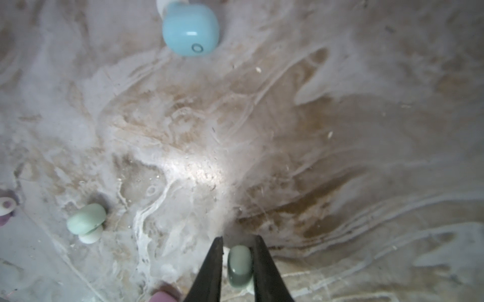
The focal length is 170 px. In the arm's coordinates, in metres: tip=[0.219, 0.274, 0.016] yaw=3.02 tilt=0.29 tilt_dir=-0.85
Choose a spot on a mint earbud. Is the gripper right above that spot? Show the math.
Mint earbud: pixel (239, 264)
Spot straight below the gripper: (239, 246)
Gap right in the image: about 0.002 m
Gap up in the image: about -0.002 m
Image right, in the arm's axes = (cos(yaw), sin(yaw)) = (cos(3.02), sin(3.02)) = (-0.993, 0.121)
Image up, in the arm's axes = (-sin(yaw), cos(yaw)) = (-0.121, -0.993)
Move = gap right * image right + gap up * image up = 0.002 * (-0.993, 0.121) + (-0.002) * (-0.121, -0.993) = (-0.002, 0.002) m
New position = tip + move = (0.219, 0.274) + (-0.002, 0.002) = (0.217, 0.276) m
Length of the move = sqrt((-0.002)^2 + 0.002^2) = 0.003 m
Lined up (within 0.02 m)? 0.003 < 0.02, so yes
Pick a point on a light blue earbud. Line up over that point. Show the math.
Light blue earbud: pixel (191, 27)
Spot straight below the gripper: (239, 246)
Gap right in the image: about -0.016 m
Gap up in the image: about 0.098 m
Image right, in the arm's axes = (cos(yaw), sin(yaw)) = (cos(3.02), sin(3.02)) = (-0.993, 0.121)
Image up, in the arm's axes = (-sin(yaw), cos(yaw)) = (-0.121, -0.993)
Move = gap right * image right + gap up * image up = -0.016 * (-0.993, 0.121) + 0.098 * (-0.121, -0.993) = (0.004, -0.099) m
New position = tip + move = (0.219, 0.274) + (0.004, -0.099) = (0.223, 0.175) m
Length of the move = sqrt(0.004^2 + (-0.099)^2) = 0.099 m
Lined up to begin with (within 0.02 m)? 0.099 >= 0.02, so no
